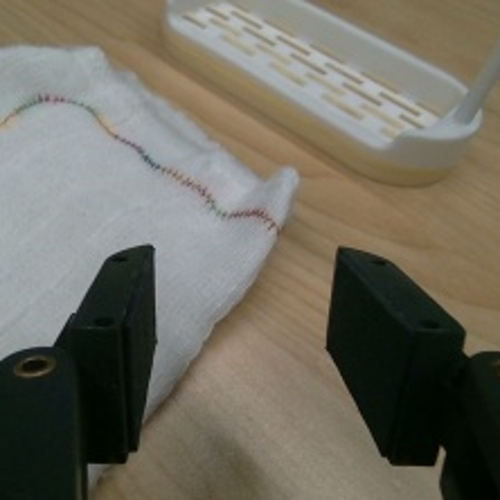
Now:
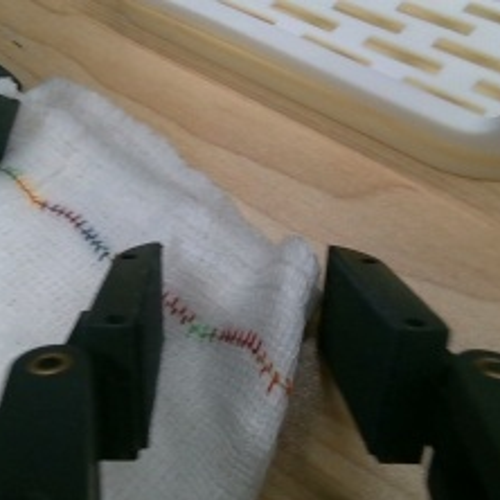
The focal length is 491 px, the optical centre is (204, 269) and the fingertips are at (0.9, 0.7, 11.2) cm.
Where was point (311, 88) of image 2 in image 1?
[283, 110]
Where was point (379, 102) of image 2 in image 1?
[324, 122]
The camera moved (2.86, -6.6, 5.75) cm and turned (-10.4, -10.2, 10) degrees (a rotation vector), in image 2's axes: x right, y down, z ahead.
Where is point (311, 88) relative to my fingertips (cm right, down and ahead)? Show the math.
Same point in image 1: (283, 110)
Lens distortion: small
Corrected for the turn = (283, 110) rotated by (10.4, 10.2, -10) degrees = (345, -27)
Disparity in y = -27 - 88 = -115 px
Pixels from centre = -27 - 269 = -296 px
Depth = (focal length * move down - pixels from centre * move ahead) / disparity = (491 * (-6.6) - (-296) * 5.75) / (-115) = (-3240.6 - (-1702)) / (-115) = -1538.6 / (-115) = 13.4 cm
Right of the camera = (x - centre x) * depth / focal length = (311 - 204) * 13.4 / 491 = 2.9 cm
Down from the camera = (y - centre y) * depth / focal length = (88 - 269) * 13.4 / 491 = -4.9 cm
From the fingertips = (right, down, depth) - fingertips = (2.9, -4.9, 13.4) - (0.9, 0.7, 11.2) = (2.0, -5.6, 2.2) cm
Would the fingertips close on that exact spot? no
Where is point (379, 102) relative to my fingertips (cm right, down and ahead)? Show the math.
Same point in image 1: (324, 122)
Lens distortion: small
Corrected for the turn = (324, 122) rotated by (10.4, 10.2, -10) degrees = (395, -25)
Disparity in y = -25 - 102 = -127 px
Pixels from centre = -25 - 269 = -294 px
Depth = (focal length * move down - pixels from centre * move ahead) / disparity = (491 * (-6.6) - (-294) * 5.75) / (-127) = (-3240.6 - (-1690.5)) / (-127) = -1550.1 / (-127) = 12.2 cm
Right of the camera = (x - centre x) * depth / focal length = (379 - 204) * 12.2 / 491 = 4.3 cm
Down from the camera = (y - centre y) * depth / focal length = (102 - 269) * 12.2 / 491 = -4.1 cm
From the fingertips = (right, down, depth) - fingertips = (4.3, -4.1, 12.2) - (0.9, 0.7, 11.2) = (3.4, -4.8, 1.0) cm
Would the fingertips close on that exact spot? no
